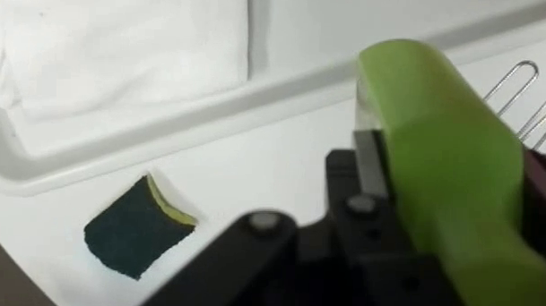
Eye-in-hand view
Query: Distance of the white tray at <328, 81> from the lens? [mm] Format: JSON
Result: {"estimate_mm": 413}
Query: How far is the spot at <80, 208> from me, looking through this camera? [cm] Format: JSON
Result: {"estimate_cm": 48.2}
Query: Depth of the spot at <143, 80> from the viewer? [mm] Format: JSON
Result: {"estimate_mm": 410}
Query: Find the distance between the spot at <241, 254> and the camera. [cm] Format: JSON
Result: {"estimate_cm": 11.4}
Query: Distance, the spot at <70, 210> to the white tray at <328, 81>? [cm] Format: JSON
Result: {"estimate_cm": 21.1}
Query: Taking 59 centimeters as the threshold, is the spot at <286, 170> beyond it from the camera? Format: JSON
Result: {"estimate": false}
